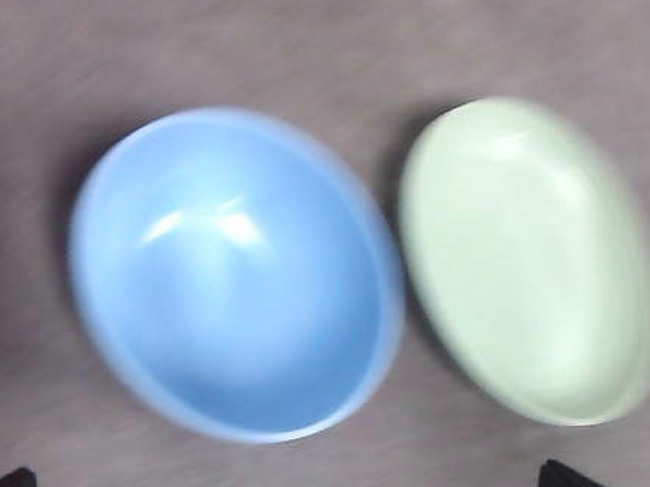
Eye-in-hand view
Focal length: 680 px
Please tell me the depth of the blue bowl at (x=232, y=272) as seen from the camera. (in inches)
12.5

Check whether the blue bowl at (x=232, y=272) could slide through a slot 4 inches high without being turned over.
Yes

